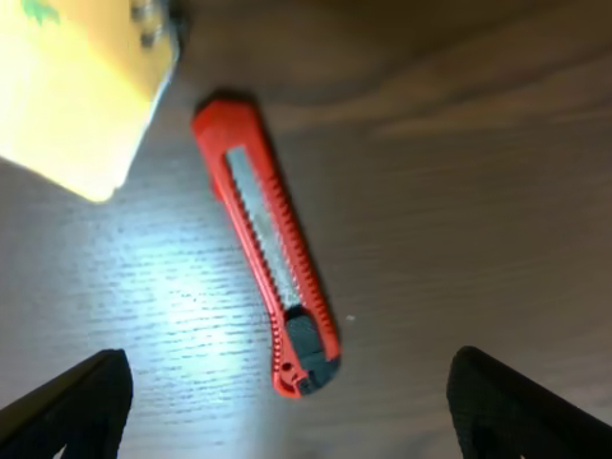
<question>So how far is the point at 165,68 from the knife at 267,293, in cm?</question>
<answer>10 centimetres</answer>
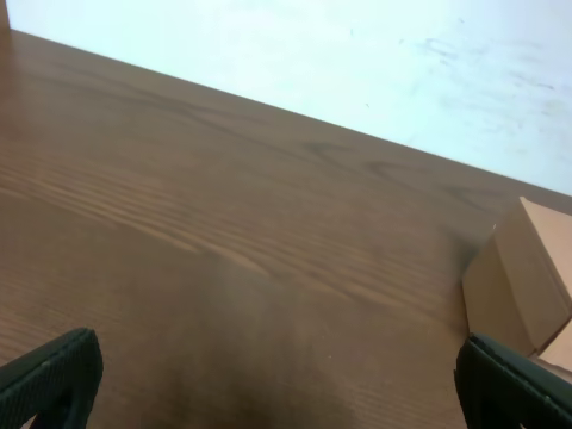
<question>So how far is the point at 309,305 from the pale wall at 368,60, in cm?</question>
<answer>39 centimetres</answer>
